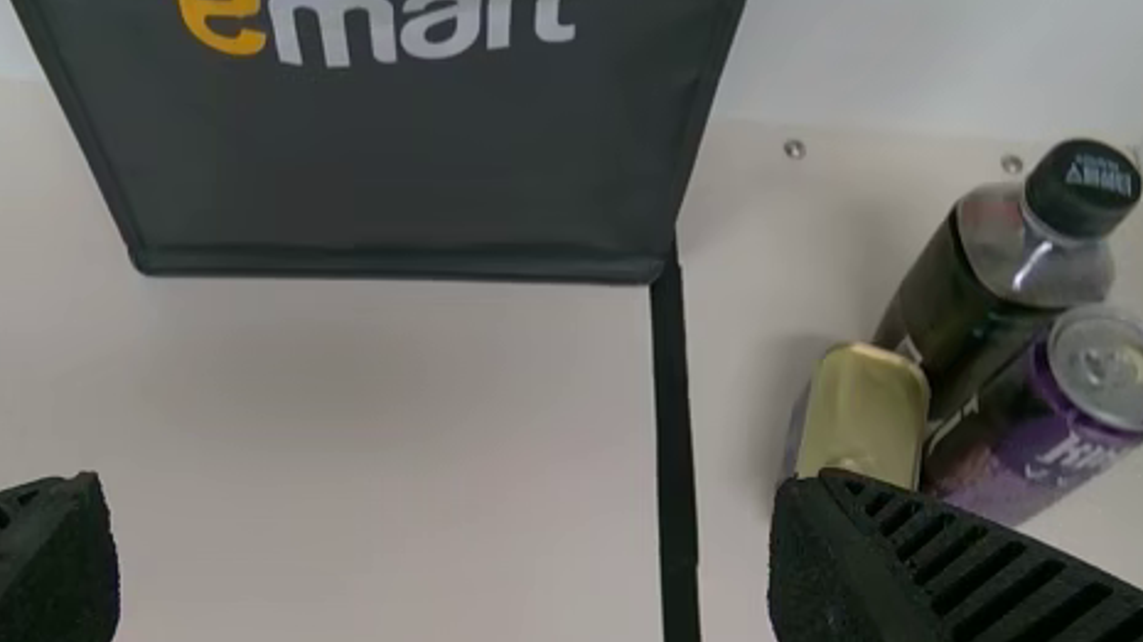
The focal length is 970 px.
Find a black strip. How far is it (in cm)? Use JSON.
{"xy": [672, 407], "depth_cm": 51.4}
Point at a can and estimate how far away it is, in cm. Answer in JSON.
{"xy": [1097, 387], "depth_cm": 35.6}
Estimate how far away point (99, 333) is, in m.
0.513
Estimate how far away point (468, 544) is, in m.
0.473
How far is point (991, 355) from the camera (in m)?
0.448
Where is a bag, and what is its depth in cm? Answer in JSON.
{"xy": [431, 67], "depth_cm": 38.0}
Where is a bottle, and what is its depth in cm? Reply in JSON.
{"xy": [1016, 254], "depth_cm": 40.9}
